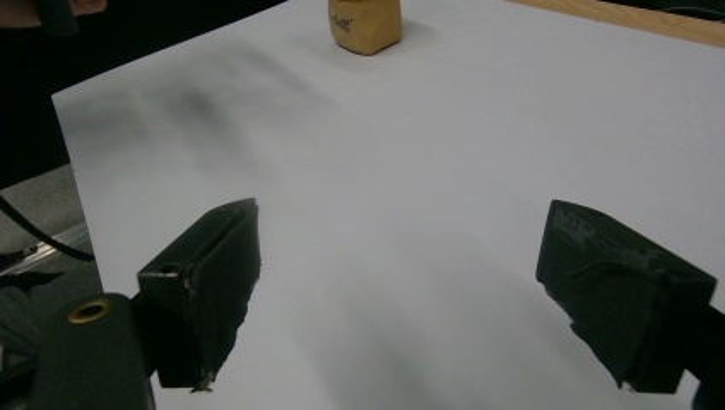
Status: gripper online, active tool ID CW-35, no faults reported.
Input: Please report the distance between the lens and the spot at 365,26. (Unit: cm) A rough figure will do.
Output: Roughly 38 centimeters.
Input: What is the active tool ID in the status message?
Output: CW-35
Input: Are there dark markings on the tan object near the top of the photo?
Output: Yes, the tan object has dark markings on it.
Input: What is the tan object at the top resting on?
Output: The tan object is resting on a flat white surface.
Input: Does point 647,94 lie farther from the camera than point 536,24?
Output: Nope.
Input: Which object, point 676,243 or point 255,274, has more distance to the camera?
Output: Point 676,243.
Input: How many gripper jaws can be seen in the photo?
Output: Two jaws
